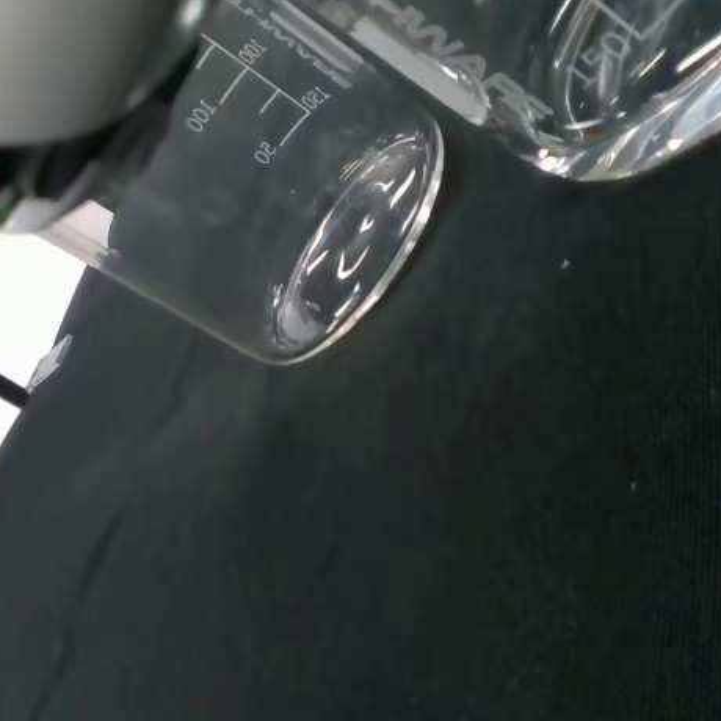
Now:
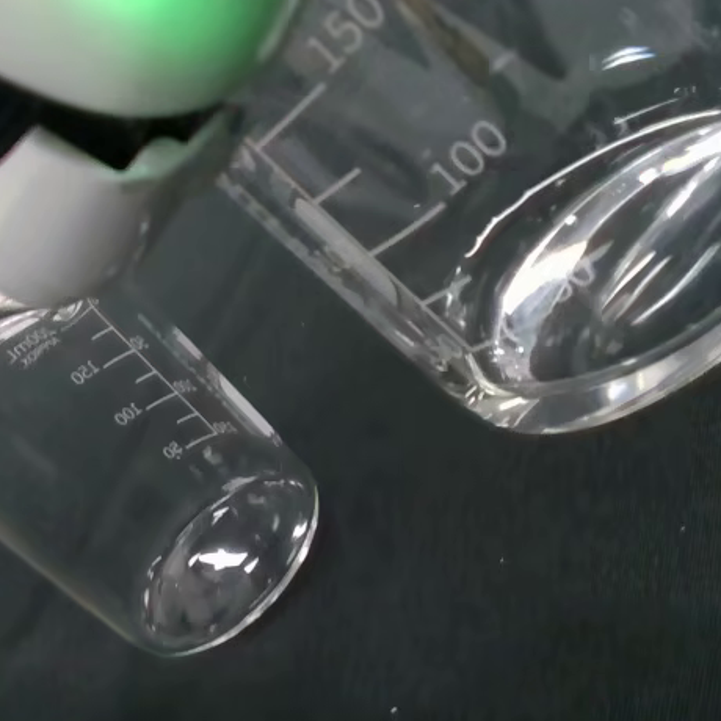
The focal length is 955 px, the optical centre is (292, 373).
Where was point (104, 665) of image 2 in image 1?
[242, 398]
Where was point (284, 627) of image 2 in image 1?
[417, 270]
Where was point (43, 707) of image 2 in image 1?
[191, 460]
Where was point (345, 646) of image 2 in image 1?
[488, 249]
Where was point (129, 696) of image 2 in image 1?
[267, 411]
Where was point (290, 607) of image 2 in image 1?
[421, 249]
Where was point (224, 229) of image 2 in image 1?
out of view
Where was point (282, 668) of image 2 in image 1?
[420, 306]
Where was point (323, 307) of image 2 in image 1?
out of view
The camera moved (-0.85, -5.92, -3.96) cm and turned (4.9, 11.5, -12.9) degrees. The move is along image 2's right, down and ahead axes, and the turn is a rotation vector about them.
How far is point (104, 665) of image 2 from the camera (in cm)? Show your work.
Same point in image 1: (242, 398)
Lens distortion: small
Without the rotation = (242, 398) rotated by (-4.9, -11.5, 12.9) degrees = (32, 447)
Parallax in y = 447 - 665 = -218 px
Pixels from centre = 447 - 373 = 74 px
Depth = (focal length * move down - pixels from centre * move ahead) / parallax = (955 * (-5.92) - 74 * (-3.96)) / (-218) = (-5653.6 - (-293.04)) / (-218) = -5360.56 / (-218) = 24.6 cm
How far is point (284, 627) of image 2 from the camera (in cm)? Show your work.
Same point in image 1: (417, 270)
Lens distortion: small
Without the rotation = (417, 270) rotated by (-4.9, -11.5, 12.9) degrees = (236, 361)
Parallax in y = 361 - 627 = -266 px
Pixels from centre = 361 - 373 = -12 px
Depth = (focal length * move down - pixels from centre * move ahead) / parallax = (955 * (-5.92) - (-12) * (-3.96)) / (-266) = (-5653.6 - 47.52) / (-266) = -5701.12 / (-266) = 21.4 cm
